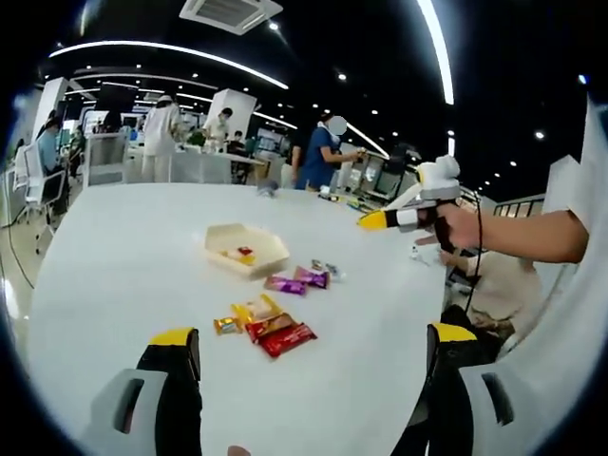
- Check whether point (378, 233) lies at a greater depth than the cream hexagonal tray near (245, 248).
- Yes
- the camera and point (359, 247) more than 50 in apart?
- No
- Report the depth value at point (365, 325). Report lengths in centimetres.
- 35.8 cm
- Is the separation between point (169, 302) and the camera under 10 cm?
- No
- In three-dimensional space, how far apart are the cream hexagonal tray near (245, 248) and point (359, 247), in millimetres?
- 457 mm
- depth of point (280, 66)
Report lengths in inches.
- 122.6 in
